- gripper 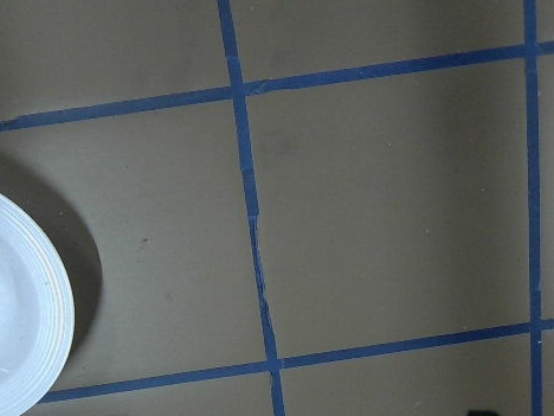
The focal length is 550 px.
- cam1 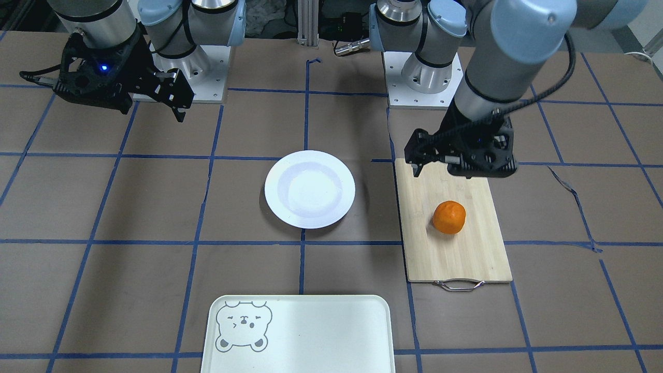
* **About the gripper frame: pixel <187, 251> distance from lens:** 18.2 in
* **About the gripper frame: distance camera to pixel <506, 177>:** 18.6 in
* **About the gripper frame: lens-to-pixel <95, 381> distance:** 18.8 in
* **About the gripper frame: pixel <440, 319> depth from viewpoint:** 19.4 in
